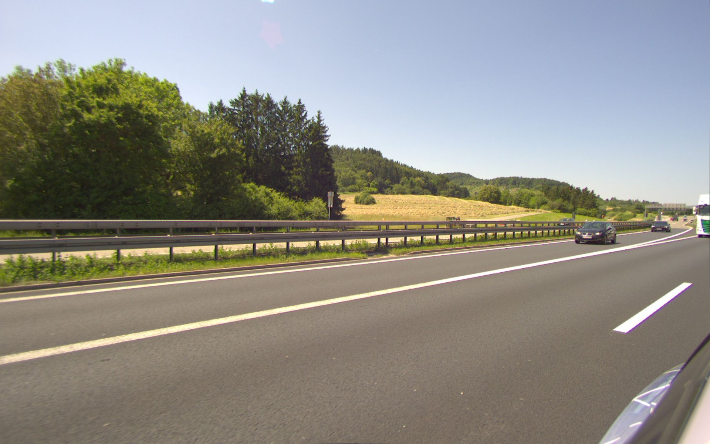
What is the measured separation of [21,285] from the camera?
768 centimetres

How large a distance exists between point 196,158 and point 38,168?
9130 mm

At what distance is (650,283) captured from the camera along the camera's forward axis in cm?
867

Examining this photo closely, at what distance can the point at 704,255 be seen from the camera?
1530 cm

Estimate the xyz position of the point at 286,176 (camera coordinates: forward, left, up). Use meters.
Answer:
(56.39, 9.78, 6.15)

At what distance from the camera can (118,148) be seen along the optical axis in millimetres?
24006

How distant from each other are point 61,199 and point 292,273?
2004 centimetres

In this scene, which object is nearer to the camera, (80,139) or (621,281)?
(621,281)

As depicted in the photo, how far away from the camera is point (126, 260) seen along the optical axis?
1037 centimetres

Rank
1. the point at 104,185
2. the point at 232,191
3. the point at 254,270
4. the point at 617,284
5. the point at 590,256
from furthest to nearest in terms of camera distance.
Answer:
the point at 232,191
the point at 104,185
the point at 590,256
the point at 254,270
the point at 617,284

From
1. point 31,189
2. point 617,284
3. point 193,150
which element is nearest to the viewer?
point 617,284

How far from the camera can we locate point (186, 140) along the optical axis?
1030 inches

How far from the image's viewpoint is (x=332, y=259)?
1302 cm

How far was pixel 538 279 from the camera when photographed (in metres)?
9.08

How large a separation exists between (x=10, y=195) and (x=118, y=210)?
5.20m

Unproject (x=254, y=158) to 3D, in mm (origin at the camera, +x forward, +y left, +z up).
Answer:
(56557, 14802, 8815)

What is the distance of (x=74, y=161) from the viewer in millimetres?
23159

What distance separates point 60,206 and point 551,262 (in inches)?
1055

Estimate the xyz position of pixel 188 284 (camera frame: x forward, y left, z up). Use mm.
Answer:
(8256, 3637, -1436)

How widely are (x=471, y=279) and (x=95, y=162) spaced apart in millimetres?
24129

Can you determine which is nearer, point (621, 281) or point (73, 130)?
point (621, 281)

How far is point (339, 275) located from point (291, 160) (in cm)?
5040

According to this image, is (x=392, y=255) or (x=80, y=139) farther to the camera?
(x=80, y=139)
